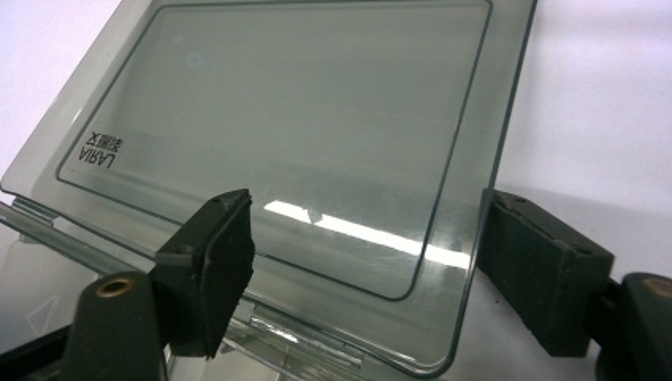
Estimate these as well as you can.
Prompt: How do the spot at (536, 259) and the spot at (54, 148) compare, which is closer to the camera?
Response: The spot at (536, 259)

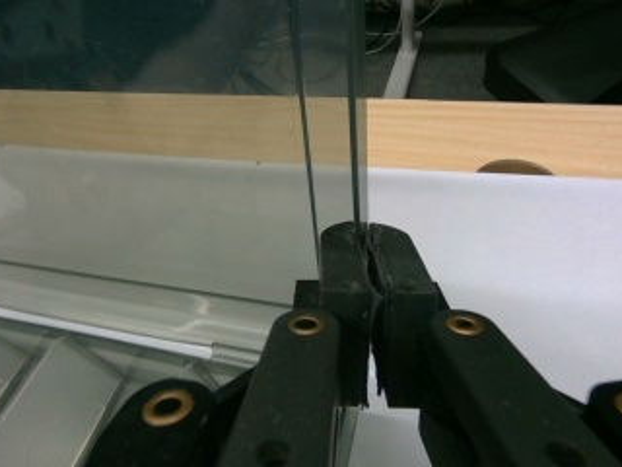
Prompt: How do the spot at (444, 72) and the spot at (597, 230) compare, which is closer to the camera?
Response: The spot at (597, 230)

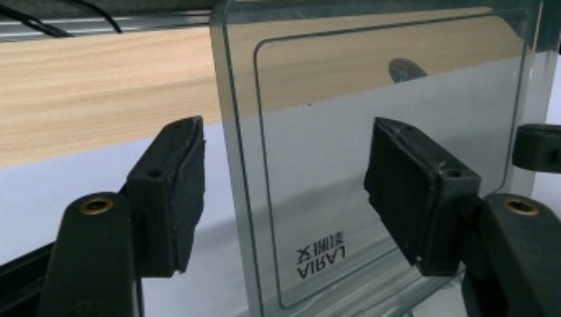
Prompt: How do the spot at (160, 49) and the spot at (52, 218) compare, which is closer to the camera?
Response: The spot at (52, 218)

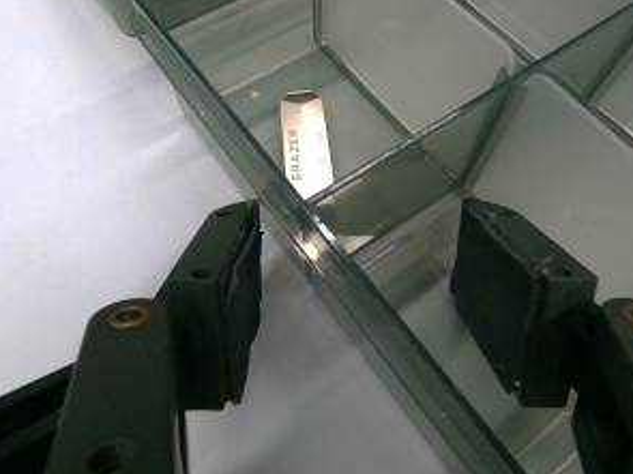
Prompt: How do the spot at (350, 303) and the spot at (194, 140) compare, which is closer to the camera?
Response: The spot at (350, 303)

